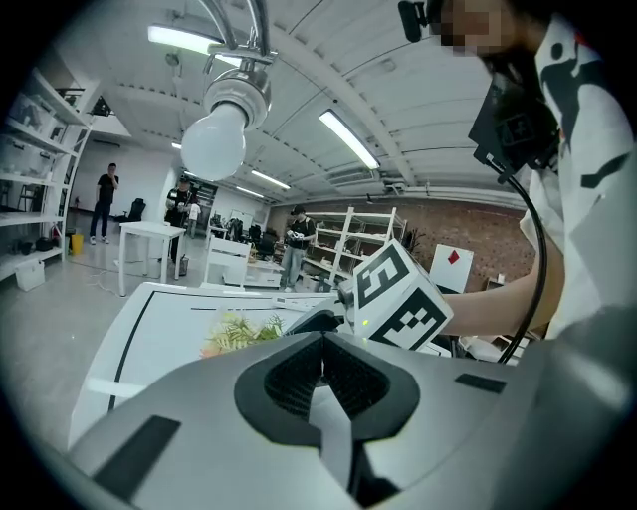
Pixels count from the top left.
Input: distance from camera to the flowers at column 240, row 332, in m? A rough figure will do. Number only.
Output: 0.14
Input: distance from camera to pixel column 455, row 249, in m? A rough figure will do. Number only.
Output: 1.66
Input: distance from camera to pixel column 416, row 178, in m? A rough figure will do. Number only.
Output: 2.59
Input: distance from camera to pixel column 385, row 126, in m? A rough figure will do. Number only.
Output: 1.63
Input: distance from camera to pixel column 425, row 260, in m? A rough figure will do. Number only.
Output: 2.43
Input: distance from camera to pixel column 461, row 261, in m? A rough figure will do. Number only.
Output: 1.58
